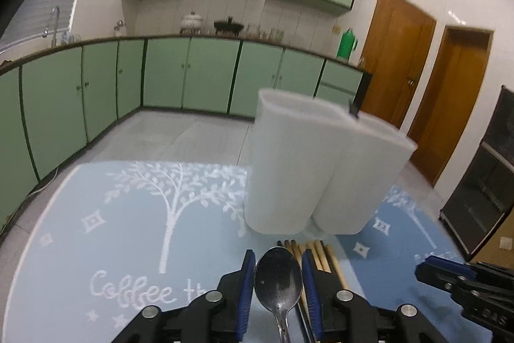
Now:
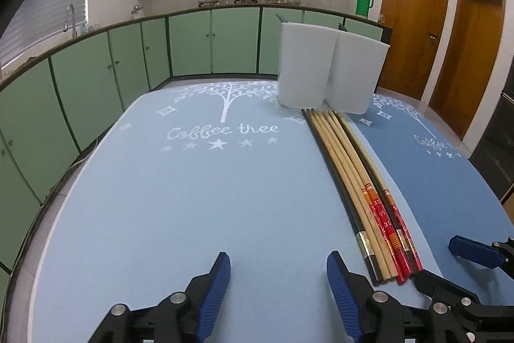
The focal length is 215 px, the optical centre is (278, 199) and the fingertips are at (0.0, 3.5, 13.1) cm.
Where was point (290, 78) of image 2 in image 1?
[268, 193]
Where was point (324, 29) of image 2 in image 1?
[329, 123]
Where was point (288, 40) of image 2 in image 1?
[274, 129]
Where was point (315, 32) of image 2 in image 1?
[316, 127]
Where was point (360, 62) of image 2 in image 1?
[373, 174]
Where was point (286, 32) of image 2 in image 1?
[271, 117]
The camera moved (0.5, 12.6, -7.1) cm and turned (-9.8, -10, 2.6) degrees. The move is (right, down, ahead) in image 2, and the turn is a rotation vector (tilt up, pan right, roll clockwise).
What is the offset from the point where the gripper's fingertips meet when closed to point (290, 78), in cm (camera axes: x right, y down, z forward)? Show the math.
In image 1: (268, 193)
Lens distortion: too large to triangulate
Estimated depth: about 25.0 cm
Right of the camera: about 1.7 cm
Down from the camera: about -15.9 cm
From the fingertips = (right, down, depth) - fingertips = (1.7, -15.9, 25.0) - (0.0, 3.5, 13.1) = (1.7, -19.4, 11.9) cm
Between the fingers? no
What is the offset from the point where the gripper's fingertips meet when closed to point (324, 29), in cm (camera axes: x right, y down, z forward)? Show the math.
In image 1: (329, 123)
Lens distortion: too large to triangulate
Estimated depth: about 19.1 cm
Right of the camera: about 5.5 cm
Down from the camera: about -20.3 cm
From the fingertips = (right, down, depth) - fingertips = (5.5, -20.3, 19.1) - (0.0, 3.5, 13.1) = (5.5, -23.8, 6.0) cm
Between the fingers? no
